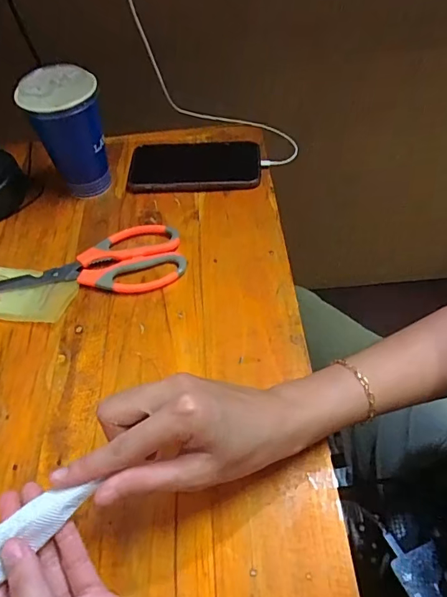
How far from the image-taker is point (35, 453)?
0.342m

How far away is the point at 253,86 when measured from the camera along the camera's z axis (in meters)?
0.499

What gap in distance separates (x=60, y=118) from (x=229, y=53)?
17.6 centimetres

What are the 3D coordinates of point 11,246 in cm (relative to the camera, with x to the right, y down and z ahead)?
(-22.5, -5.5, 47.9)

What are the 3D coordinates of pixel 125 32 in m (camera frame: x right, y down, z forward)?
(-0.124, -0.337, 0.571)

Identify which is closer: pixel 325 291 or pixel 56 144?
pixel 56 144

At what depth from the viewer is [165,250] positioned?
45.2cm

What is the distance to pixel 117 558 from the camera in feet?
0.973

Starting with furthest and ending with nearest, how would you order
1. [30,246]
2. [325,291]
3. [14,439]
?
1. [325,291]
2. [30,246]
3. [14,439]

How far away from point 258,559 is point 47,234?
372mm

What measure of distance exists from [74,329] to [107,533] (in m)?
0.177

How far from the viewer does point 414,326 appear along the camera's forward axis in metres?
0.359

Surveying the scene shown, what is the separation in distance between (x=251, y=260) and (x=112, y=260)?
13.7 cm

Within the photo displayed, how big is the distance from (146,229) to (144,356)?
5.81 inches

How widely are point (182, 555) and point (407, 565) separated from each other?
17.9 cm

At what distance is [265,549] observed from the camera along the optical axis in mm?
293

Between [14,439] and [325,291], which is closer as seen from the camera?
[14,439]

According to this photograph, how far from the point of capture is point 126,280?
437 mm

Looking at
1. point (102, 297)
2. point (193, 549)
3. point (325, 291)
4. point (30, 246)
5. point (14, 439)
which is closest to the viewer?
point (193, 549)

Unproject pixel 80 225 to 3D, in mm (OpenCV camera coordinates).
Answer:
(-154, -78, 488)

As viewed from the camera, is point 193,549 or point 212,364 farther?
point 212,364

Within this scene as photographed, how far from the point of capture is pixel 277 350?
15.06 inches

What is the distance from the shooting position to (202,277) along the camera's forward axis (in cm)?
43.8
